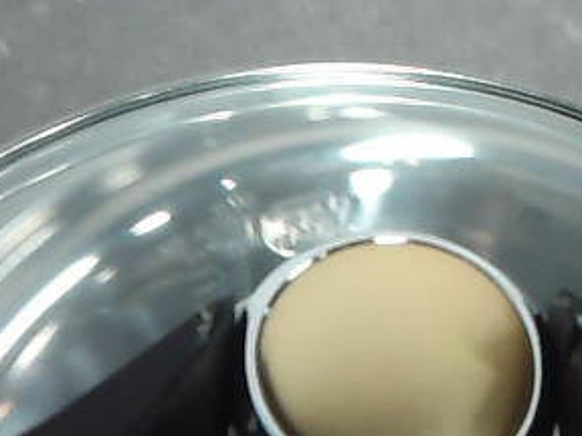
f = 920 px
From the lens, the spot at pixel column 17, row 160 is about 7.7 in away.
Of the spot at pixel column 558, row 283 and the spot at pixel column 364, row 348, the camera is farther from the spot at pixel column 558, row 283.
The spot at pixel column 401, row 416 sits 4.4 in from the camera.
